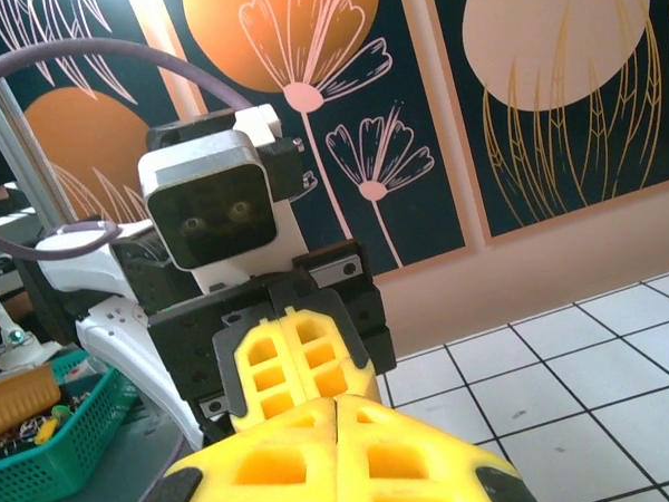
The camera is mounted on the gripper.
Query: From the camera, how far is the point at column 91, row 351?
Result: 460 millimetres
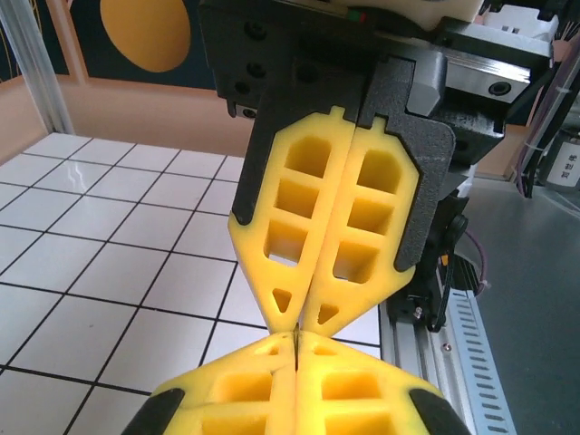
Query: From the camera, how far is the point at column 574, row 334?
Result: 451 millimetres
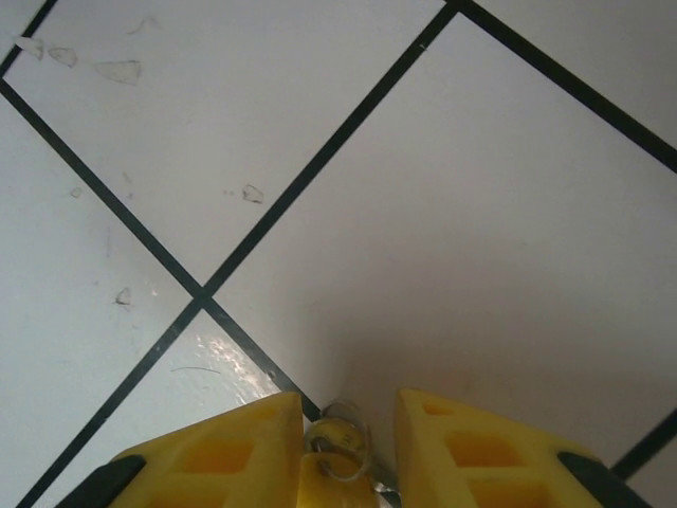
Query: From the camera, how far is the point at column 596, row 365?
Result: 93 millimetres
